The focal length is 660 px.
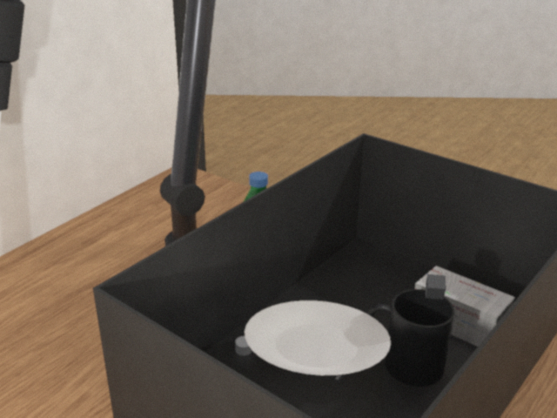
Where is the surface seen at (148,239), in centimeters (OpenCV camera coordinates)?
(-25.4, 5.9, 128.3)

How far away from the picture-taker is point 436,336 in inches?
35.60

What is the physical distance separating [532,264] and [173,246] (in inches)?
23.05

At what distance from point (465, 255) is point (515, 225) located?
11.4 cm

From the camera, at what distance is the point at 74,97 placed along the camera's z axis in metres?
1.260

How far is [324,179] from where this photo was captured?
1122 mm

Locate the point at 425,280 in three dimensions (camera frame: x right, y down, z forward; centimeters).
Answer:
(23.3, 11.4, 105.8)

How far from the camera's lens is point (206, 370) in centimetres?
68.8

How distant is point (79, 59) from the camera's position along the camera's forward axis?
1.244 m

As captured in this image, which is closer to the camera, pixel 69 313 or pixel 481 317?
pixel 481 317

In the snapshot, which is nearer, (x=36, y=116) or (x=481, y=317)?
(x=481, y=317)

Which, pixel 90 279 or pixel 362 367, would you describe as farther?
pixel 90 279

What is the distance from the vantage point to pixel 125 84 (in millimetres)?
1360

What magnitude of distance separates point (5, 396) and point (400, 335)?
0.562 m

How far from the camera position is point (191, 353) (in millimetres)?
694

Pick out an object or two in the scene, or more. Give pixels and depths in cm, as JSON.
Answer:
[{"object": "cap", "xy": [242, 347], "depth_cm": 99.0}, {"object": "cube", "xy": [435, 286], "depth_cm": 93.4}, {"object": "mug", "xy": [416, 342], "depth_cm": 91.0}, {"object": "plate", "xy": [317, 338], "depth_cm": 93.7}]

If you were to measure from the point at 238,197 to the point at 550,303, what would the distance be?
2.313 ft

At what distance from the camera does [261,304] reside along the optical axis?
1090 millimetres
